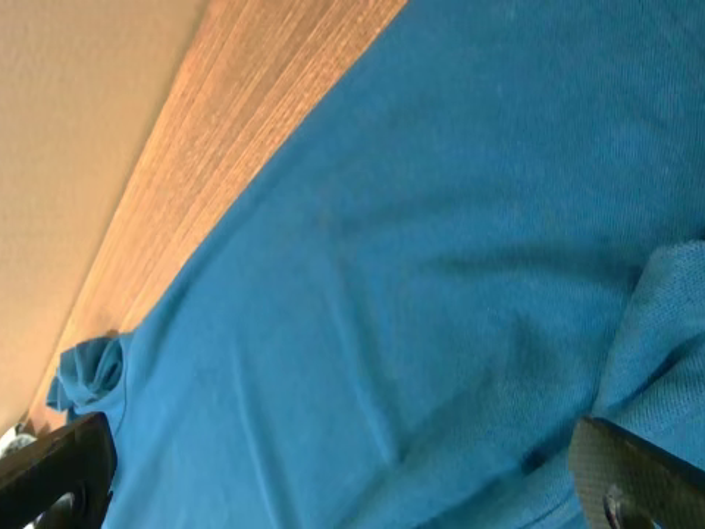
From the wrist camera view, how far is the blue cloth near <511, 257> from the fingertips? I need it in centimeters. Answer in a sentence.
The Euclidean distance from the gripper fingertips to the blue cloth near <511, 257> is 13.6 cm.
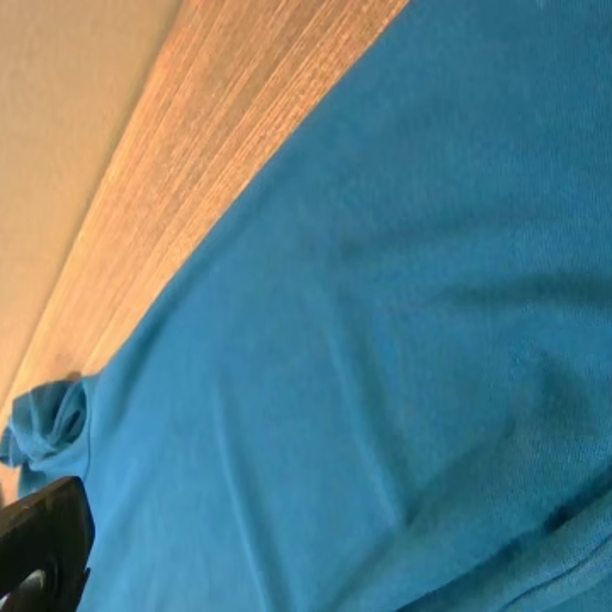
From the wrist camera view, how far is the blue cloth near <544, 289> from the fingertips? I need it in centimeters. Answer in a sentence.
The Euclidean distance from the gripper fingertips to the blue cloth near <544, 289> is 13.3 cm.
